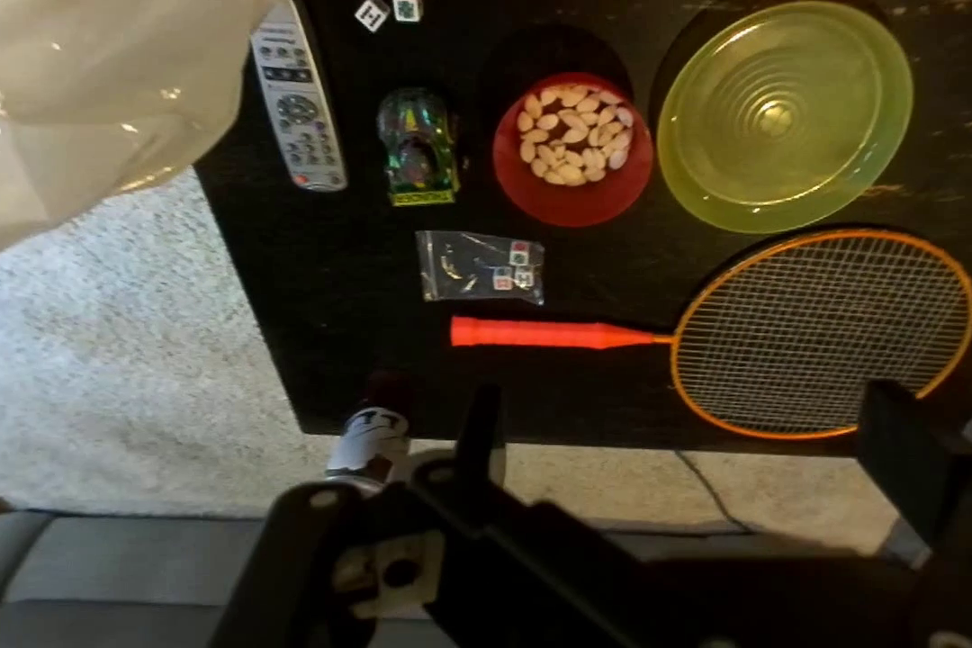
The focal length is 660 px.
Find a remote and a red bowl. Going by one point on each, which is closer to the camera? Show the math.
Remote: pixel (289, 79), depth: about 48.0 cm
Red bowl: pixel (580, 205), depth: about 55.1 cm
Compare the depths: 48.0 < 55.1
Closer to the camera: remote
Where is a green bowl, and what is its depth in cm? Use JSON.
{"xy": [785, 113], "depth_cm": 50.8}
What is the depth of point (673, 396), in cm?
75.4
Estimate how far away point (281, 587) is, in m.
0.09
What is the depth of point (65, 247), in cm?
115.3
